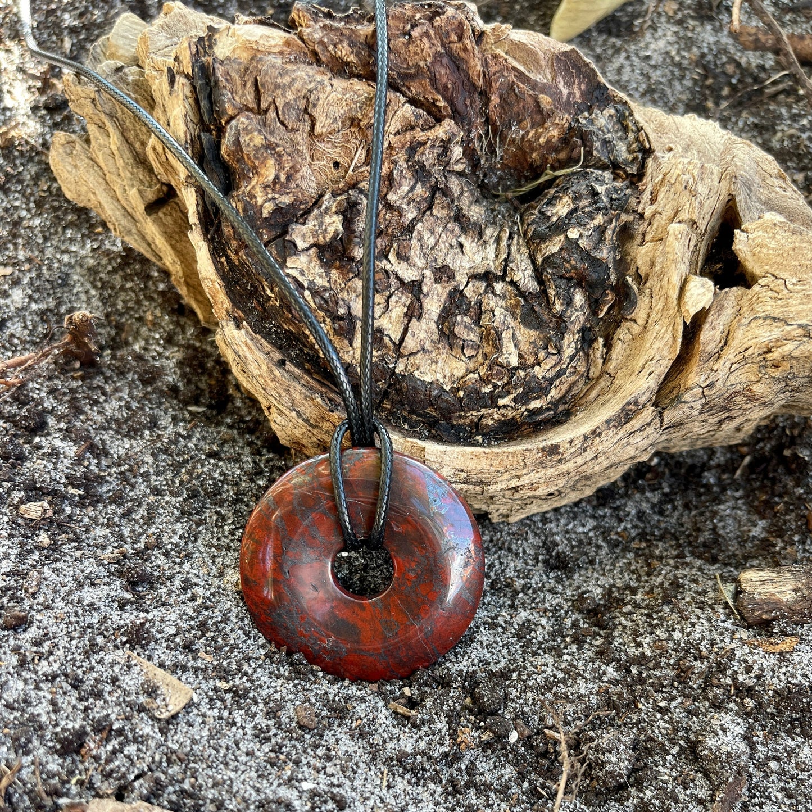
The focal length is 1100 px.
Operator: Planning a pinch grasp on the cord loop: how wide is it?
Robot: approximately 1.0 centimetres
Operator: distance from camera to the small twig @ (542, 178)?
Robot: approximately 19.6 centimetres
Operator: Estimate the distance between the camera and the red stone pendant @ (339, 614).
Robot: approximately 17.9 centimetres
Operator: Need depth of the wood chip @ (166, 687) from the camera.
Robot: approximately 16.9 centimetres
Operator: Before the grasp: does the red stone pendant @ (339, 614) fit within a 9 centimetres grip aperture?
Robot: yes
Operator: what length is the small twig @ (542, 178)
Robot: approximately 1.6 centimetres
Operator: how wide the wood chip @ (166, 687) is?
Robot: approximately 0.6 centimetres
